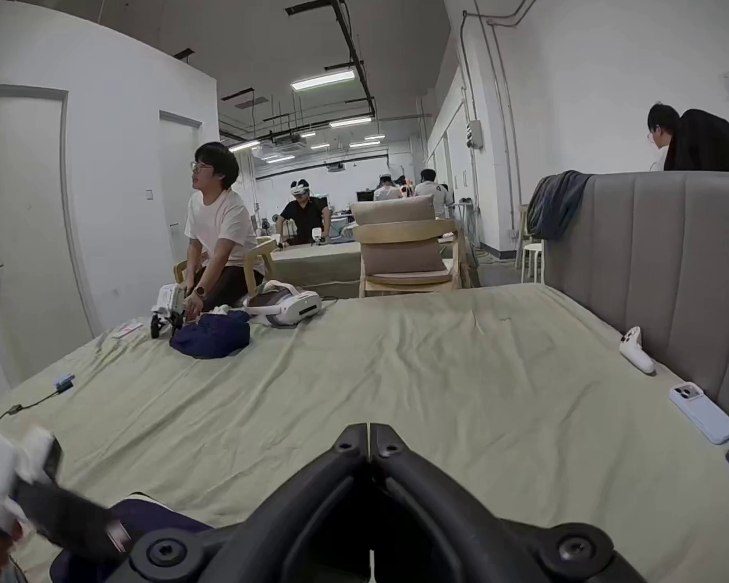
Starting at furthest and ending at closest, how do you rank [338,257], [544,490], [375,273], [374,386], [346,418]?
[338,257], [375,273], [374,386], [346,418], [544,490]

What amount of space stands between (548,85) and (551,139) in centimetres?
64.7

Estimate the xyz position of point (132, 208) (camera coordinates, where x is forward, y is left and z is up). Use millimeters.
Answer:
(2102, 2106, 759)

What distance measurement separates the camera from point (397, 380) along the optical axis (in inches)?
21.23

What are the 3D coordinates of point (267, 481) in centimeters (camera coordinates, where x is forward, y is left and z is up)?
(33.1, 13.1, -25.2)

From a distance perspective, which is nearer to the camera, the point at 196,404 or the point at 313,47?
the point at 196,404

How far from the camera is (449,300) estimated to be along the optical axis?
37.81 inches

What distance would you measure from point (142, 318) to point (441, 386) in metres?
1.482

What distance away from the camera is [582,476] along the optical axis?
0.252 m

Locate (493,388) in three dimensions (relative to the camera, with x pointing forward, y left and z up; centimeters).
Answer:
(46.8, -22.3, -16.9)

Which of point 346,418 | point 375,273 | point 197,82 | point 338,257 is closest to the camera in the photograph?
point 346,418

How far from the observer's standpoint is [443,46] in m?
5.769

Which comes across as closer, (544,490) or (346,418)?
(544,490)

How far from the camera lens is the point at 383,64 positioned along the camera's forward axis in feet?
21.640

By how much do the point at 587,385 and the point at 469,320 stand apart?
1.255ft

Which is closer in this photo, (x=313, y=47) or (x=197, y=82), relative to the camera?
(x=197, y=82)

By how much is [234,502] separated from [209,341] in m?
0.519

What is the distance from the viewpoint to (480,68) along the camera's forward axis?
2.843 metres

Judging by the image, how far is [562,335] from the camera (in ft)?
1.949

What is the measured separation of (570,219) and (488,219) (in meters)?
3.358

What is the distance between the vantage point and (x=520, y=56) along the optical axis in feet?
8.619

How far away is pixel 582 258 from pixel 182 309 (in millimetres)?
1336

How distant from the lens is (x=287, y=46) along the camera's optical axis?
552.1cm
